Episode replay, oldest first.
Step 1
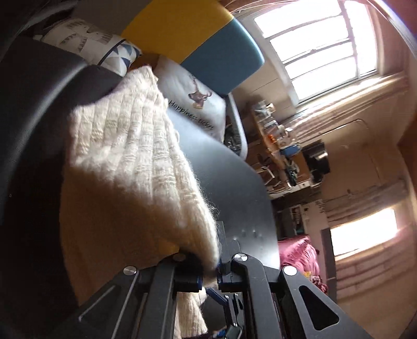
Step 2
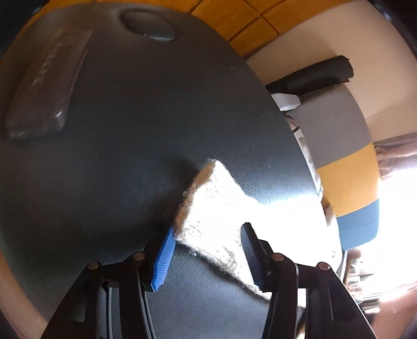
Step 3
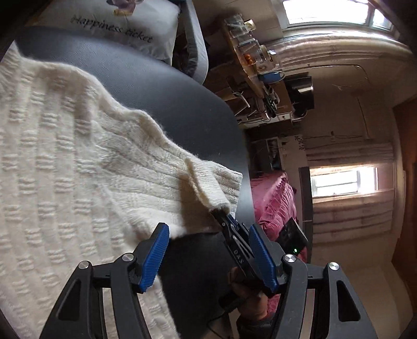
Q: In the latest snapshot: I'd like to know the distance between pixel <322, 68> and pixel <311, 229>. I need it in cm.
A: around 267 centimetres
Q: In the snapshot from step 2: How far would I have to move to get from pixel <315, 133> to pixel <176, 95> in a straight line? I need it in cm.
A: around 91 centimetres
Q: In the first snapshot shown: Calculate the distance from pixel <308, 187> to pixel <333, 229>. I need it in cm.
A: around 97 centimetres
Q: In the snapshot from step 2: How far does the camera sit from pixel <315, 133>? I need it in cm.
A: around 77 centimetres
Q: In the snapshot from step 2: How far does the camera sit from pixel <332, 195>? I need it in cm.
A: around 82 centimetres
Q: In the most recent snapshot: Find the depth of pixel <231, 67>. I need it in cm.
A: around 71 centimetres
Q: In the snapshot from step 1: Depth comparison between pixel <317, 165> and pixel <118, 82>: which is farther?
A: pixel <317, 165>
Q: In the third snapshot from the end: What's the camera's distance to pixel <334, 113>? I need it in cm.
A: around 114 centimetres
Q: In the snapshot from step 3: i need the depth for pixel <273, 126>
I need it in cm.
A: around 243 centimetres
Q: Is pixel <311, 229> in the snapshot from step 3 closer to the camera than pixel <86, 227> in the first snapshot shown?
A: no
